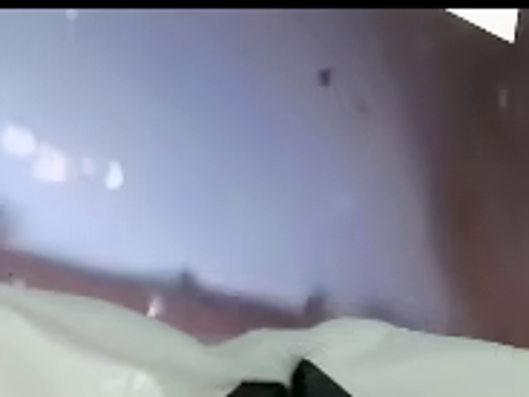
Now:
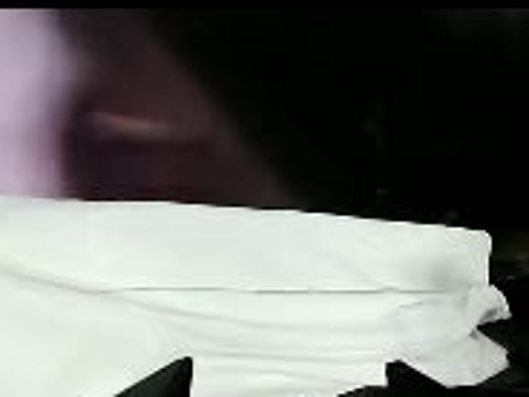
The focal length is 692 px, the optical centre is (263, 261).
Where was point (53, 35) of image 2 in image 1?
[412, 224]
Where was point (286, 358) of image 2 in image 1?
out of view
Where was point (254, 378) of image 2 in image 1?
out of view
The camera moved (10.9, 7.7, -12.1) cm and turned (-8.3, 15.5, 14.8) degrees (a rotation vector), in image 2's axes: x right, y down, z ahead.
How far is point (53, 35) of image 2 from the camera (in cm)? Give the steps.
Match in image 1: (412, 224)
Lens distortion: small
Without the rotation = (412, 224) rotated by (8.3, -15.5, -14.8) degrees = (198, 111)
Shift in x = 198 − 53 = 145 px
Pixels from centre = 198 − 263 = -65 px
Depth = (focal length × move right − pixels from centre × move ahead) ÷ shift = (692 × 10.9 − (-65) × (-12.1)) ÷ 145 = (7542.8 − 786.5) ÷ 145 = 6756.3 ÷ 145 = 46.6 cm
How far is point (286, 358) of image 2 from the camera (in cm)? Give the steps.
Match in image 1: out of view, so can't triangulate
Depth ≈ 54.4 cm
